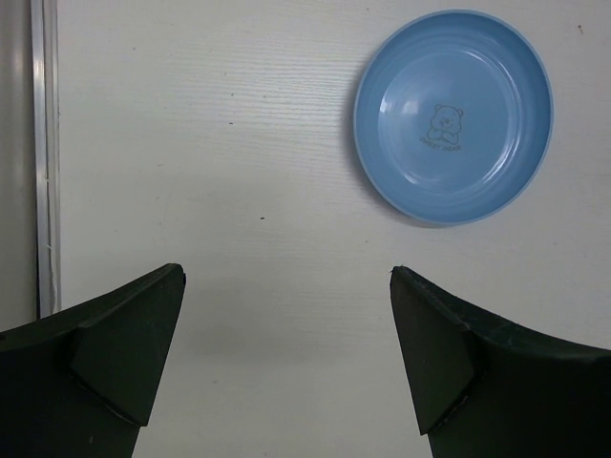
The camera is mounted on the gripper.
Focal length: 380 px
Pushed sideways the long way to the frame's border, which border does the blue plate at (454, 110) hit, left or right?
left
Once the photo is flipped left to right, which side of the frame holds the blue plate at (454, 110), right or left?
left
